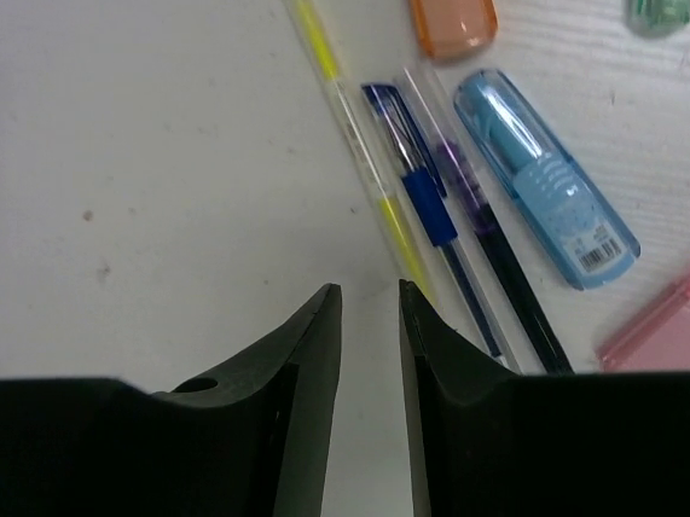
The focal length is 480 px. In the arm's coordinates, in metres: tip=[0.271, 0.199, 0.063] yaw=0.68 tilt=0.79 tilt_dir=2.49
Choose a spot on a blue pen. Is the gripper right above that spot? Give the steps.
Blue pen: pixel (406, 145)
Where the gripper would land: (397, 267)
Offset right in the image ≈ 0.005 m
Offset up in the image ≈ 0.047 m
Image right, in the arm's axes = (cos(yaw), sin(yaw)) = (cos(0.68), sin(0.68)) = (0.778, 0.629)
Image up, in the arm's axes = (-sin(yaw), cos(yaw)) = (-0.629, 0.778)
Move = offset right × image right + offset up × image up = 0.005 × (0.778, 0.629) + 0.047 × (-0.629, 0.778) = (-0.026, 0.040) m
Goal = tip + move = (0.271, 0.199) + (-0.026, 0.040) = (0.245, 0.239) m
Length of the move = √((-0.026)² + 0.040²) = 0.048 m
Lined up (within 0.02 m)? 0.048 ≥ 0.02, so no
